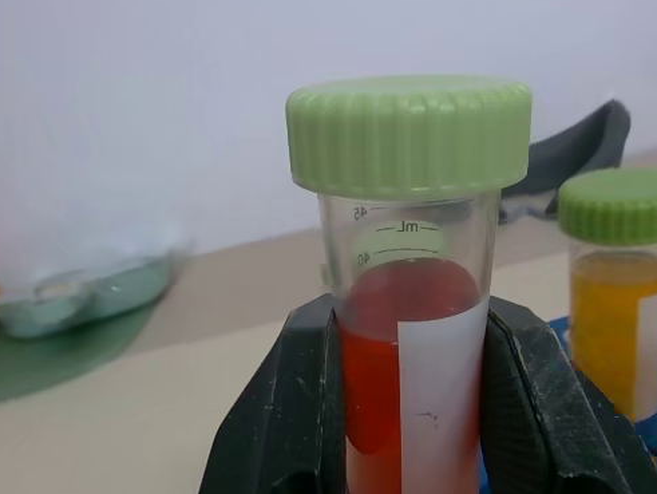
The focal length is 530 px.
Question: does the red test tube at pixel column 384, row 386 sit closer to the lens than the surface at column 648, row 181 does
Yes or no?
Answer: Yes.

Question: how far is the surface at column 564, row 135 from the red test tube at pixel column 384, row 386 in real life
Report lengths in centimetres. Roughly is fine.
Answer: ~51 centimetres.

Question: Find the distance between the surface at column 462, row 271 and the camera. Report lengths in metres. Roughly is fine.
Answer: ~0.07 metres.

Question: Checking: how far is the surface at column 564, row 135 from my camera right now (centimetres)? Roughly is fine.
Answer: ~51 centimetres.

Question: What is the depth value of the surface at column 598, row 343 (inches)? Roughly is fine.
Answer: ~6 inches.

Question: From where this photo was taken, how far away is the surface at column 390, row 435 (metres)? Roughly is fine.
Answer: ~0.08 metres.

